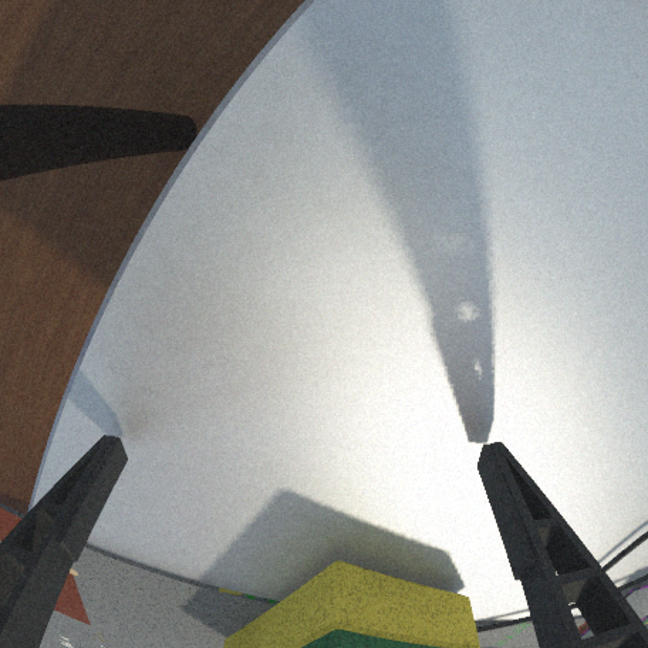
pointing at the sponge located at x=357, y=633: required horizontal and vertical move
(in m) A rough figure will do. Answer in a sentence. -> Aiming the tool tip at the sponge located at x=357, y=633 without moving forward requires 0.02 m to the right and 0.05 m down.
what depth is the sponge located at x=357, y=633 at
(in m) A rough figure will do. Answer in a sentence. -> The camera sees the sponge located at x=357, y=633 at a depth of 0.10 m.
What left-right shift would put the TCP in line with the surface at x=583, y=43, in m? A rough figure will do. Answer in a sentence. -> I need to move sideways to line up with the surface at x=583, y=43, and the move is 0.06 m to the right.
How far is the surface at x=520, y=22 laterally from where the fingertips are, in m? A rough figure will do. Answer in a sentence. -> Compared with the fingertips, the surface at x=520, y=22 sits off to the side by 0.05 m to the right.
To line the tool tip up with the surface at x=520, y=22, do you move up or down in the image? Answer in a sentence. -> For the jaws to point directly at the surface at x=520, y=22, the camera frame direction is up.
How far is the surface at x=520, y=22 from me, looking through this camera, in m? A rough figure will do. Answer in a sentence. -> From the viewpoint of this photo, the surface at x=520, y=22 is 0.06 m away.
